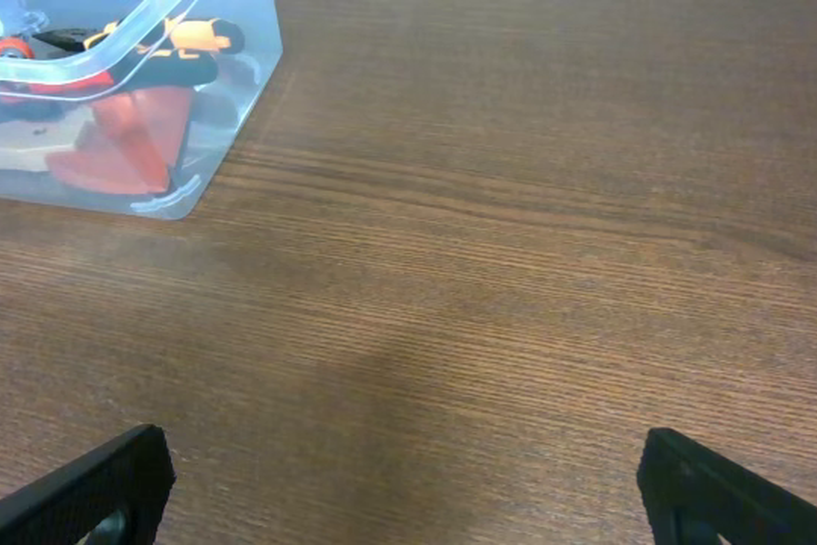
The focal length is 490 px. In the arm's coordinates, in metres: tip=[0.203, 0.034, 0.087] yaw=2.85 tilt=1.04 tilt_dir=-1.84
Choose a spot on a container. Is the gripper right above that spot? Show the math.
Container: pixel (93, 127)
Spot straight below the gripper: (410, 525)
Offset right in the picture ≈ -0.181 m
Offset up in the picture ≈ 0.199 m
Picture right, in the arm's axes = (cos(yaw), sin(yaw)) = (cos(2.85), sin(2.85)) = (-0.958, 0.287)
Picture up, in the arm's axes = (-sin(yaw), cos(yaw)) = (-0.287, -0.958)
Move = offset right × picture right + offset up × picture up = -0.181 × (-0.958, 0.287) + 0.199 × (-0.287, -0.958) = (0.116, -0.243) m
New position = tip + move = (0.203, 0.034) + (0.116, -0.243) = (0.319, -0.209) m
Distance to move = √(0.116² + (-0.243)²) = 0.269 m
Lined up (within 0.02 m)? 0.269 ≥ 0.02, so no
